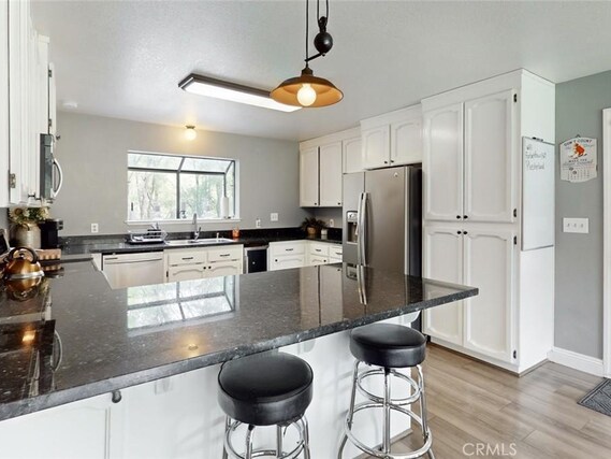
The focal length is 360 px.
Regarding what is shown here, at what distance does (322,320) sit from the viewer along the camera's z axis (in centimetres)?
113

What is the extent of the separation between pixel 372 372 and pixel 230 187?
12.4 feet

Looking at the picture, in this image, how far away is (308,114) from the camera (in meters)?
3.86

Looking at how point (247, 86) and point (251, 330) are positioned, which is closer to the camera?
point (251, 330)

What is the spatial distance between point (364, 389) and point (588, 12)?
2.27 metres

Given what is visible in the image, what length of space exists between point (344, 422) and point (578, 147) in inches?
108

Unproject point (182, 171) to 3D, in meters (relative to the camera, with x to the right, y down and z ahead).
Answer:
(-1.57, -0.74, 4.55)

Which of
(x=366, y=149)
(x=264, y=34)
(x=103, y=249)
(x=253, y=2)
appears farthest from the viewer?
(x=366, y=149)

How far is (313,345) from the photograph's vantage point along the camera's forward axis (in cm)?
159

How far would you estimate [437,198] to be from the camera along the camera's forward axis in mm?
3261

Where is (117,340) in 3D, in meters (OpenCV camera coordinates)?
(-0.51, 0.30, 0.96)

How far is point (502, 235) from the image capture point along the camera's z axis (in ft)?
9.29

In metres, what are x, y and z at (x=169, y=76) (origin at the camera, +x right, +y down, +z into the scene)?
(-1.04, -1.17, 2.73)

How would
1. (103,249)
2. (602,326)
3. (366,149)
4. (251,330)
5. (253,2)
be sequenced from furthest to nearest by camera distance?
(366,149) > (103,249) > (602,326) > (253,2) > (251,330)

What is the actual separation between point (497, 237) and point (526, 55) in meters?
1.30

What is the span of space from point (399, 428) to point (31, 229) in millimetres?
2988

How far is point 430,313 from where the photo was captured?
3384 millimetres

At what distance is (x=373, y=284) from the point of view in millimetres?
1664

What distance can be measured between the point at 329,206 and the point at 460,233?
2.20 metres

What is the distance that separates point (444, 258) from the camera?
3.23 m

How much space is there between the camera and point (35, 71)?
5.30 ft

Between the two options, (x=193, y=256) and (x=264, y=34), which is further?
(x=193, y=256)

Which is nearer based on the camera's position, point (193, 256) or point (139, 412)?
point (139, 412)
